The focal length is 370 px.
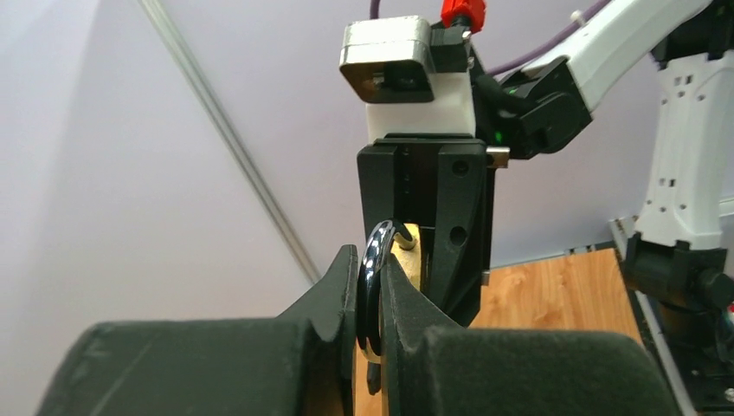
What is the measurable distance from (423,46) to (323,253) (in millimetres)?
901

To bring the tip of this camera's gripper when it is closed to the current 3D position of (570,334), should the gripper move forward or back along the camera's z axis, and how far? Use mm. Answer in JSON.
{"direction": "back", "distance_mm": 115}

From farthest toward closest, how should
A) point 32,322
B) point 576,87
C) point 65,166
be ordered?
point 65,166, point 32,322, point 576,87

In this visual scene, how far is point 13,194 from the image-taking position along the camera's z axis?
0.545 metres

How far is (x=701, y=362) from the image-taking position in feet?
1.377

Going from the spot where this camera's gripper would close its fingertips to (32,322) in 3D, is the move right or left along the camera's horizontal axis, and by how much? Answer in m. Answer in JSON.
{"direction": "left", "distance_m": 0.489}

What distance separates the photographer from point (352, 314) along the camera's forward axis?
0.084m

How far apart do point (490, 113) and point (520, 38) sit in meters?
0.468

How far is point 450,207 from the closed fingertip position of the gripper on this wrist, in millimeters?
48

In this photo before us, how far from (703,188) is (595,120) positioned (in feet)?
1.085

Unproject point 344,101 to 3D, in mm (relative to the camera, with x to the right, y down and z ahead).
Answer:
(-61, -232, 788)

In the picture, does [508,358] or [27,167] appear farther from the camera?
[27,167]

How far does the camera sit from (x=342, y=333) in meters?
0.069

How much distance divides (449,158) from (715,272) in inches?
15.04

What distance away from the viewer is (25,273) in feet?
1.757

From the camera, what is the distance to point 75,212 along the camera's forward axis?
0.607 metres

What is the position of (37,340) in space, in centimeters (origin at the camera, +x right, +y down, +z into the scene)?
(-48.2, 18.4, 53.0)

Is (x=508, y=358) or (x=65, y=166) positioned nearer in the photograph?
(x=508, y=358)

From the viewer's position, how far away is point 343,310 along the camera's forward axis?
0.277 ft

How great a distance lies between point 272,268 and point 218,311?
7.45 inches

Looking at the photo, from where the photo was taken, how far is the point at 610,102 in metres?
0.635

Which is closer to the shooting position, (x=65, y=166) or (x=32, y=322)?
(x=32, y=322)

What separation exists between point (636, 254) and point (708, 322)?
108 millimetres

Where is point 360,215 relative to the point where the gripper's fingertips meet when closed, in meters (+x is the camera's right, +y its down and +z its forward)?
(-0.032, -0.010, 0.770)

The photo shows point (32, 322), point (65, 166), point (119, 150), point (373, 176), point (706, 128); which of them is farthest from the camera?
point (119, 150)

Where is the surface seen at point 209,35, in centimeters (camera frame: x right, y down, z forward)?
(-35.8, -38.2, 80.5)

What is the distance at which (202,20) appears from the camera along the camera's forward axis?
2.596ft
